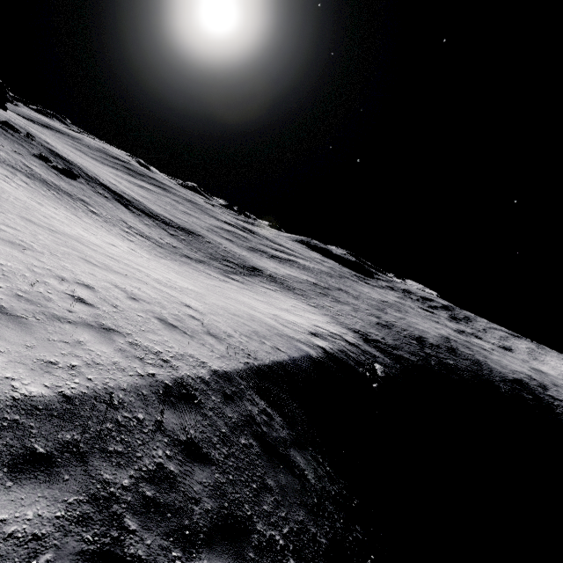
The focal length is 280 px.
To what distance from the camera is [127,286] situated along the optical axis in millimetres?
9133

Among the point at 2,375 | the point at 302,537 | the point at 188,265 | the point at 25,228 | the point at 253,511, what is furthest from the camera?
the point at 188,265

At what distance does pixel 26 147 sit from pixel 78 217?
64.9 ft

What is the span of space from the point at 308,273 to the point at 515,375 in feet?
156

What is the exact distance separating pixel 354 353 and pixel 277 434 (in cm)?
2001

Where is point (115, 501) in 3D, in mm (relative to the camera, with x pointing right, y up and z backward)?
(-1952, -2595, -3314)

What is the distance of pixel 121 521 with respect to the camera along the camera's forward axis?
322 centimetres

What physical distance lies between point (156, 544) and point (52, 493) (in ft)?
4.43

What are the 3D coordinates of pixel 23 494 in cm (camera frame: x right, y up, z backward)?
(-248, -205, -270)

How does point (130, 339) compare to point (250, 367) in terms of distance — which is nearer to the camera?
point (130, 339)

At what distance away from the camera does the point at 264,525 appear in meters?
4.95

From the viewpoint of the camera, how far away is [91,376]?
4.26 meters

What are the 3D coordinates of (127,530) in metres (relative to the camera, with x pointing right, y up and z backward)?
(-1.75, -2.82, -3.20)

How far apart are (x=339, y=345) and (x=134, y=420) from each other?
71.8 ft

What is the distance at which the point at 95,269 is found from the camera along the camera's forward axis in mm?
9094

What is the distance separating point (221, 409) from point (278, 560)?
2.71 meters

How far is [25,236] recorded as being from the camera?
28.2 feet

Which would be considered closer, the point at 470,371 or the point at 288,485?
the point at 288,485

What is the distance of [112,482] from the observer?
11.2 feet

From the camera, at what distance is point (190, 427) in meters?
5.12

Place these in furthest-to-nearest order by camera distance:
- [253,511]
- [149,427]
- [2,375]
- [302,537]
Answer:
[302,537]
[253,511]
[149,427]
[2,375]

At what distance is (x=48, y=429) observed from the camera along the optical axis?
3266mm

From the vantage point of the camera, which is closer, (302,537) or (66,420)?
(66,420)
